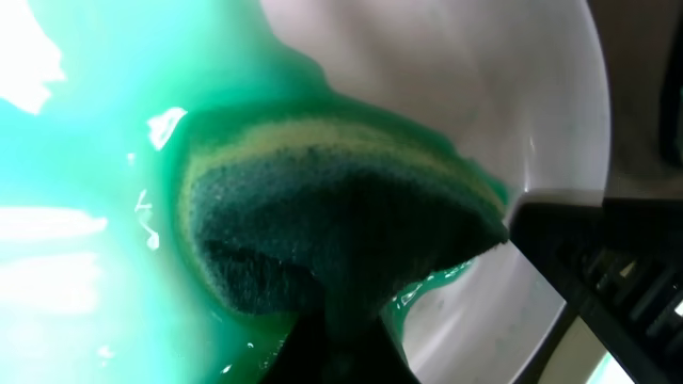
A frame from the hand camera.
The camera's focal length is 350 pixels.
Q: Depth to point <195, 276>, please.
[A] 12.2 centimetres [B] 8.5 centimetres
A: B
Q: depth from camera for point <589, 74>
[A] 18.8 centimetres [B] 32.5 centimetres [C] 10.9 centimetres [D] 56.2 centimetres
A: C
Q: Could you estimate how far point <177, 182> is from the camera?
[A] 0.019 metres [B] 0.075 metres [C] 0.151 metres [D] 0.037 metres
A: B
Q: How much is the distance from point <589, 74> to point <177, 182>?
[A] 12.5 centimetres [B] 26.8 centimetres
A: A
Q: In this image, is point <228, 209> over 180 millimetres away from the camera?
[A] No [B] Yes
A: A
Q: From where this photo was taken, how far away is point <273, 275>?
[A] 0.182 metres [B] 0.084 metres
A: B
